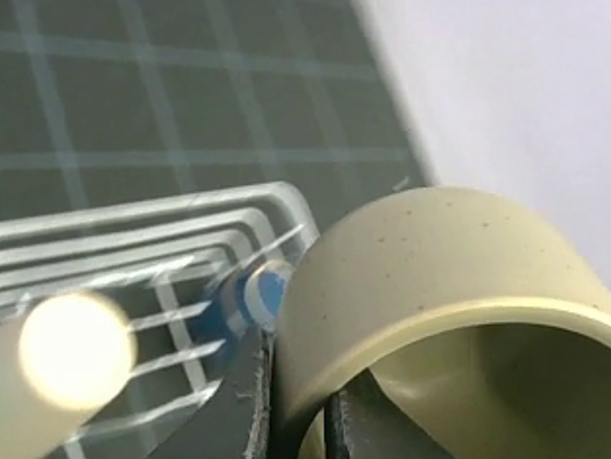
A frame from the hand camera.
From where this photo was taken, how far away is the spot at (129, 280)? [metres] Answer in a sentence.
From the viewpoint of this photo, the spot at (129, 280) is 0.598 m away.
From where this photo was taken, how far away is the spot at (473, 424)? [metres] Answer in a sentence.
From the viewpoint of this photo, the spot at (473, 424) is 0.157 m away.
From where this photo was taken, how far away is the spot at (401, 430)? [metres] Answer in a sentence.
From the viewpoint of this photo, the spot at (401, 430) is 0.096 m away.
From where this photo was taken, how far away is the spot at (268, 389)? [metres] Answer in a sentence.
From the viewpoint of this photo, the spot at (268, 389) is 0.117 m away.
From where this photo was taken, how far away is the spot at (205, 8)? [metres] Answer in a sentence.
From the viewpoint of this photo, the spot at (205, 8) is 0.789 m away.
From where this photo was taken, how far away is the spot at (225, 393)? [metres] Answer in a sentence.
From the viewpoint of this photo, the spot at (225, 393) is 0.112 m away.
